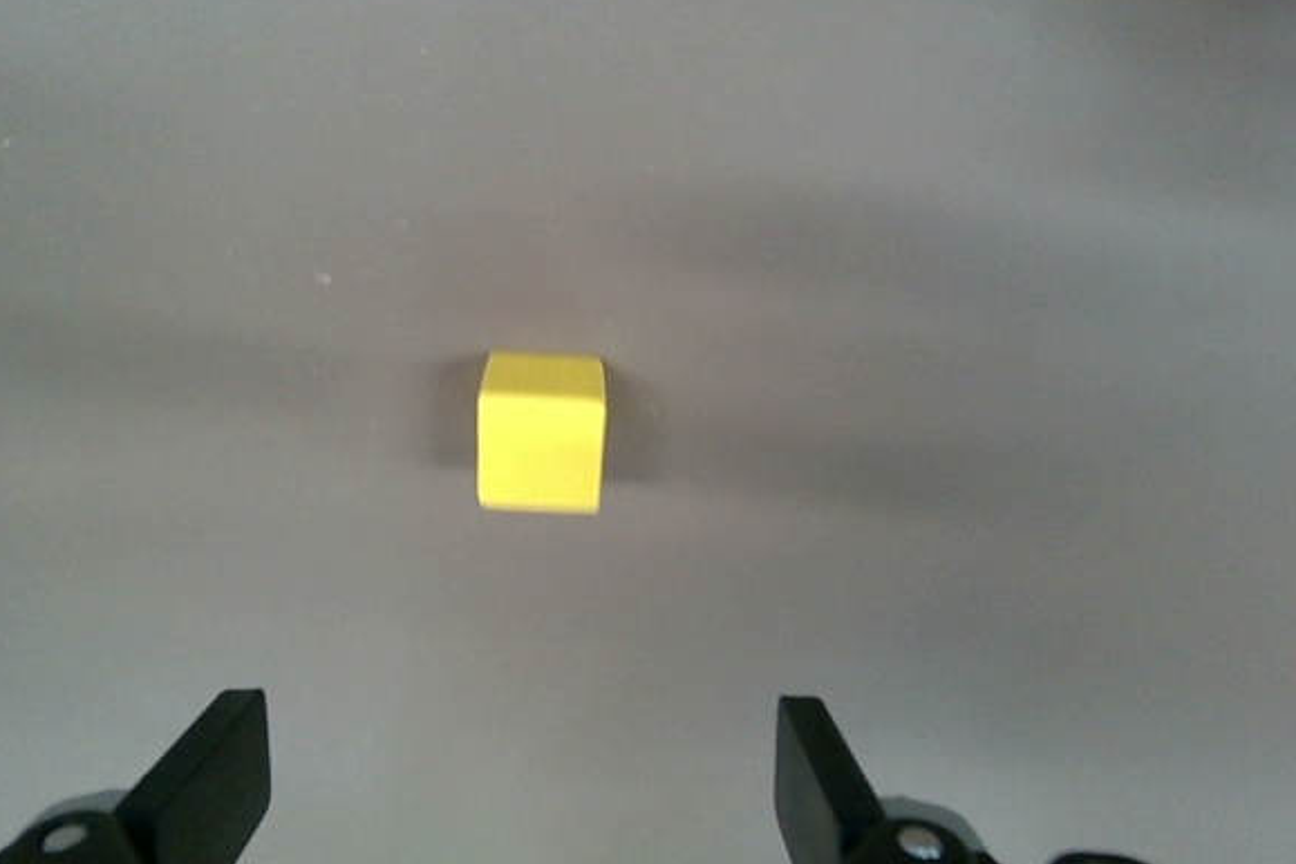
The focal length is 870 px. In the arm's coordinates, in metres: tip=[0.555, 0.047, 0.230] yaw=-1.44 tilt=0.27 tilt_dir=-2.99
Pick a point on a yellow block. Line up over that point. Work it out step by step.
Yellow block: pixel (540, 399)
Where the gripper would land: (553, 336)
Error right in the picture ≈ -0.003 m
Error up in the picture ≈ -0.011 m
Picture right, in the arm's axes = (cos(yaw), sin(yaw)) = (cos(-1.44), sin(-1.44)) = (0.130, -0.991)
Picture up, in the arm's axes = (-sin(yaw), cos(yaw)) = (0.991, 0.130)
Move = error right · picture right + error up · picture up = -0.003 · (0.130, -0.991) + (-0.011) · (0.991, 0.130) = (-0.011, 0.002) m
Goal = tip + move = (0.555, 0.047) + (-0.011, 0.002) = (0.544, 0.049) m
Distance to move = √((-0.011)² + 0.002²) = 0.011 m
Lined up before moving (within 0.02 m)? 0.011 < 0.02, so yes
